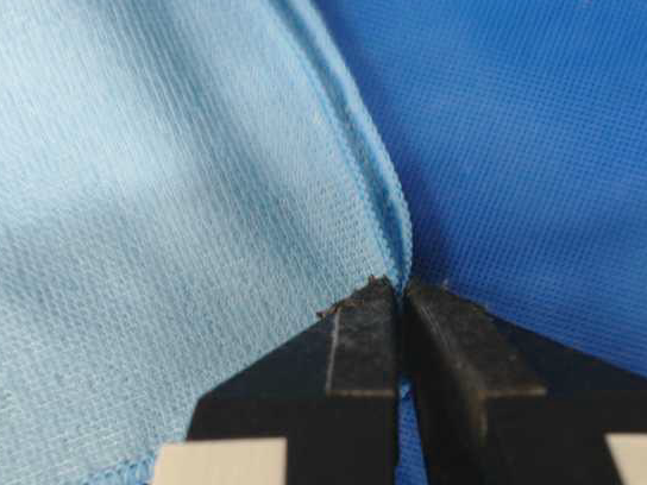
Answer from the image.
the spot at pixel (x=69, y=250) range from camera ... 6.6in
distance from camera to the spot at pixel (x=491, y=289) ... 6.5in
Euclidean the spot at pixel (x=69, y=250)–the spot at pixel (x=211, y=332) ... 1.4in
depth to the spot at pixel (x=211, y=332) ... 6.5in
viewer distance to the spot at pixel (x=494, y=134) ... 6.6in
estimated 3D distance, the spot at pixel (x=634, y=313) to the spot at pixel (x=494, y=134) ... 1.9in
